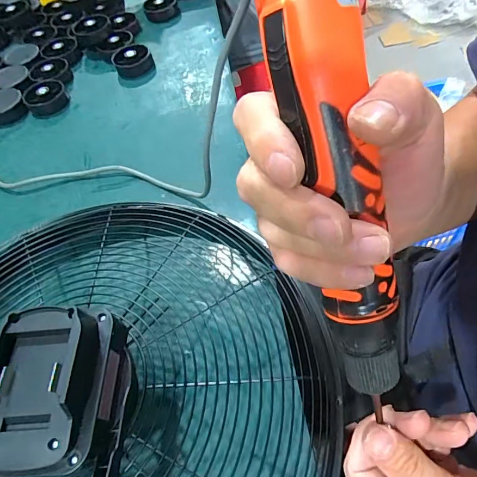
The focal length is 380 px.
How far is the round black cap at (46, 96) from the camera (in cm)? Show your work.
Opposite edges: (23, 98), (69, 98)
Real span ~ 7.9 cm
Apparent span = 69 - 23 = 46 px
Distance from the camera = focal length * real span / apparent span = 380 * 7.9 / 46 = 65.3 cm
